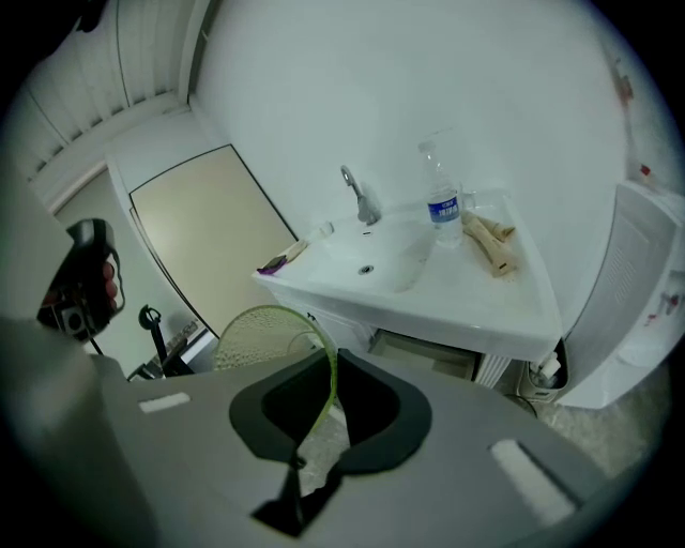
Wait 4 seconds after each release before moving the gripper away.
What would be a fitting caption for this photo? A gripper holds a translucent, pale green item in front of a white bathroom sink.
Does the camera see the point at (262,337) at a greater distance than the point at (246,232)? no
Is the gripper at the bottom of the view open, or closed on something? Closed on a pale green item
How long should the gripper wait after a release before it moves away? It should wait 4 seconds.
Ranking the point at (224,191) and the point at (351,121) by distance from the camera, which comes out farther? Answer in a sentence. I think the point at (224,191).
What's the distance to the point at (336,325) from the camera position? Tell me briefly. Maybe 54.7 centimeters.
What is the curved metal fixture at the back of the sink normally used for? It is a faucet, used to run water into the basin.
Give me the range from the camera to the point at (421,348). Answer in a sentence. It's about 35.3 centimeters away.
